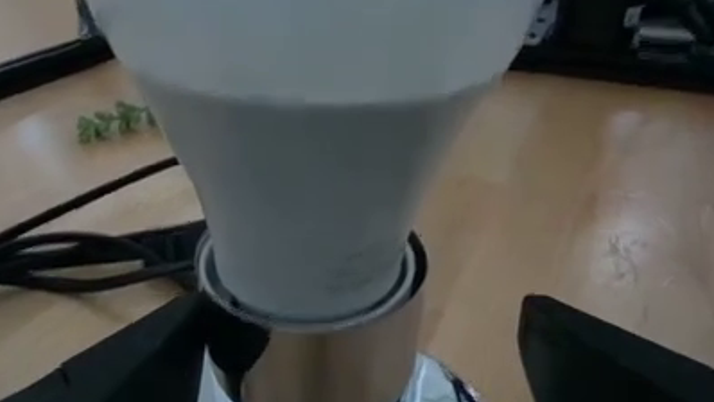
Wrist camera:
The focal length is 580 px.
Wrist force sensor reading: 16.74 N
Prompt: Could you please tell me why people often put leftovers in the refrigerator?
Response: The cold slows the growth of bacteria, so the food stays fresh for longer.

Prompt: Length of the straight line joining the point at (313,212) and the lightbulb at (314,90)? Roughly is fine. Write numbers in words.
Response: Two centimetres.

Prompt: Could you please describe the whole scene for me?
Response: A large white lightbulb sits in a shiny metallic holder above a light wooden surface, with two dark gripper fingers at the lower edges. Black cables and a small green sprig lie on the left, and dark objects are visible along the back.

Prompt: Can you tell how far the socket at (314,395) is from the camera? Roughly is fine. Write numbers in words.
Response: Nine centimetres.

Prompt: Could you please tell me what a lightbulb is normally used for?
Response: Giving light.

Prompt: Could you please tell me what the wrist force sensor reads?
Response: 16.74 N

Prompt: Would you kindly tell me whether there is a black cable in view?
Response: Yes, there is a black cable in view.

